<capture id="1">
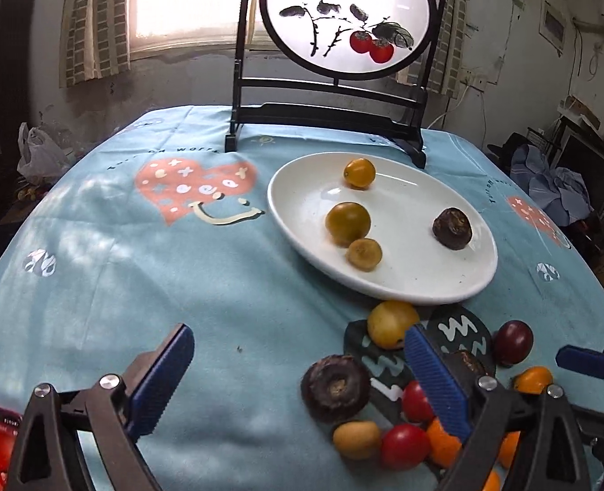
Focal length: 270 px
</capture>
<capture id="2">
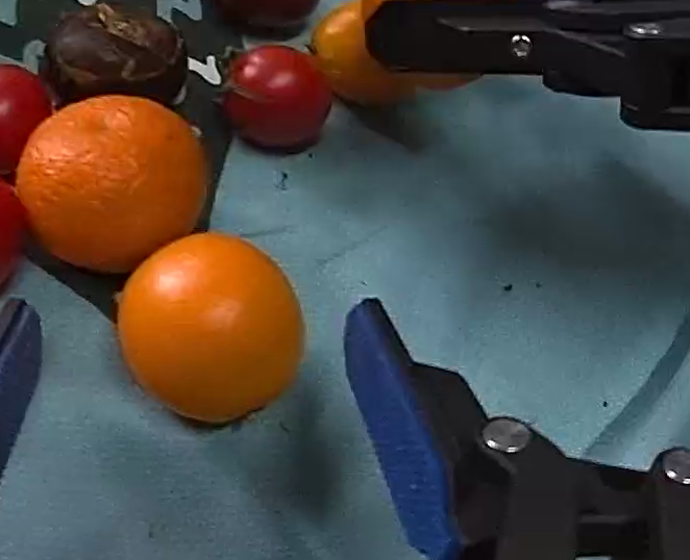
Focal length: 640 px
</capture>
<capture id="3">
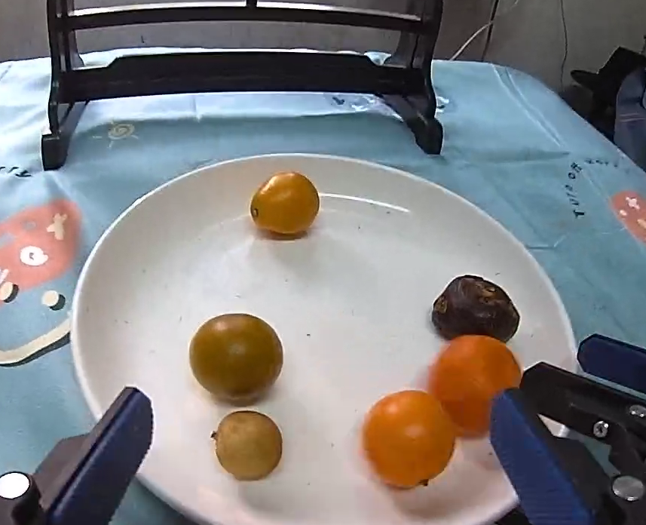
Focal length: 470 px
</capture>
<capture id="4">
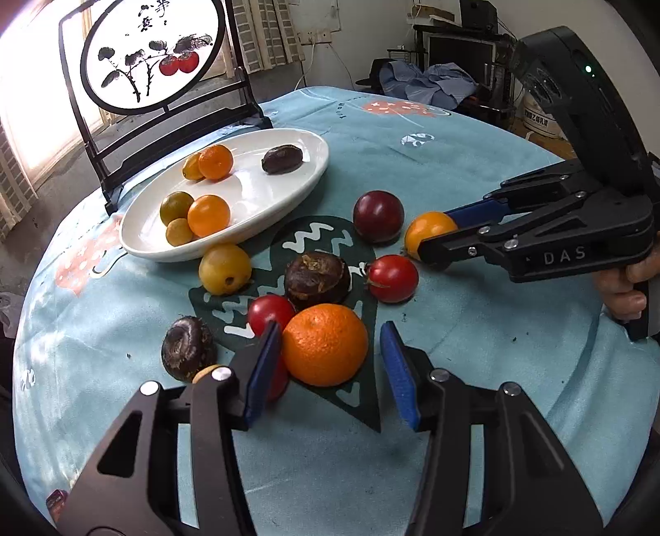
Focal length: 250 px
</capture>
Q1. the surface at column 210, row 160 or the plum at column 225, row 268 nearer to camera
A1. the plum at column 225, row 268

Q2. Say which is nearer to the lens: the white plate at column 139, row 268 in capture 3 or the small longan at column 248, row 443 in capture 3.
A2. the small longan

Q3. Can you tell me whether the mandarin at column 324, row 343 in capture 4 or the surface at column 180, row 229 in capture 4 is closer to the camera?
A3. the mandarin at column 324, row 343 in capture 4

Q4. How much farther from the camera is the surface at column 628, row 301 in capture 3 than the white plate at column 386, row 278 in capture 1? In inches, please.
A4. 2.2 inches

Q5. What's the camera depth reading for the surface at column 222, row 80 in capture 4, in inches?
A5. around 31.9 inches

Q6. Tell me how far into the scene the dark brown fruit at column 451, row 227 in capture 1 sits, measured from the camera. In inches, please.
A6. around 10.7 inches

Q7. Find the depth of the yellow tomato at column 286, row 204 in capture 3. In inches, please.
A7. around 10.8 inches

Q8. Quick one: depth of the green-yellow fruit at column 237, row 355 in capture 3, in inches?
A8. around 7.2 inches

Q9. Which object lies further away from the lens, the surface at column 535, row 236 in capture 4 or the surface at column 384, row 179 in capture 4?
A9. the surface at column 384, row 179 in capture 4

